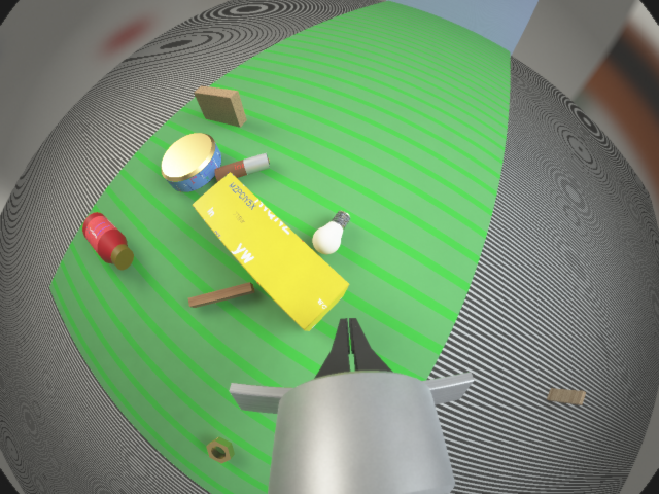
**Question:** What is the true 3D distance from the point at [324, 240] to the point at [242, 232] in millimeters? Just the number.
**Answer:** 81

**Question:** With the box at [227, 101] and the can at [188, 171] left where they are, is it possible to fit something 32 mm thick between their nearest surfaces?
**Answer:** Yes.

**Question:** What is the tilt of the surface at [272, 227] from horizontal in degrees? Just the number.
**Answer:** 0

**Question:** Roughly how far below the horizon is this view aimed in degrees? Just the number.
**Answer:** 70

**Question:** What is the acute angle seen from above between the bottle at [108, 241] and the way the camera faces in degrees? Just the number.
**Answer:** 67

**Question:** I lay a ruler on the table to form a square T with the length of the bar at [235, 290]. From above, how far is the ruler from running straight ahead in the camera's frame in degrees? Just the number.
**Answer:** 17

